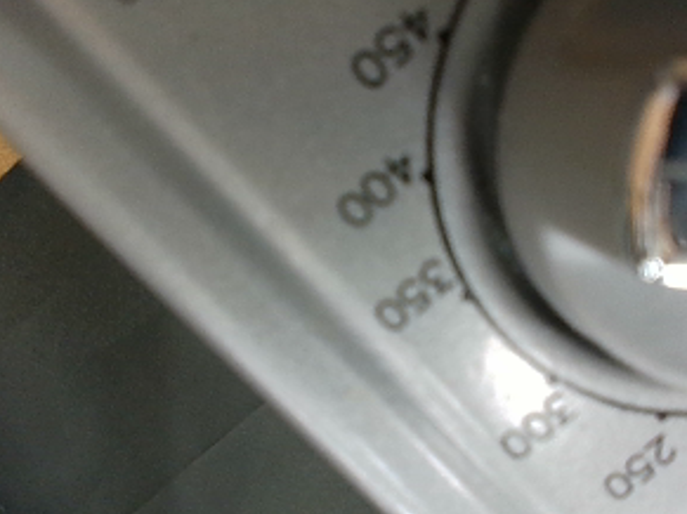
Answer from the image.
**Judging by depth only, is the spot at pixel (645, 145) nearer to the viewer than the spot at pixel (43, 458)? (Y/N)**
Y

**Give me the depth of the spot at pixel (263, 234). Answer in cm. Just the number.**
5.2

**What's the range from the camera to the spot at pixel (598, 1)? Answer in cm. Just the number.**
4.5

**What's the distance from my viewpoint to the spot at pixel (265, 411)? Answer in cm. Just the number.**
41.1

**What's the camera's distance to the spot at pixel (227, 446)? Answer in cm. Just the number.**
41.8

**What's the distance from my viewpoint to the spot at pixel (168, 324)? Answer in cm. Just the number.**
41.5

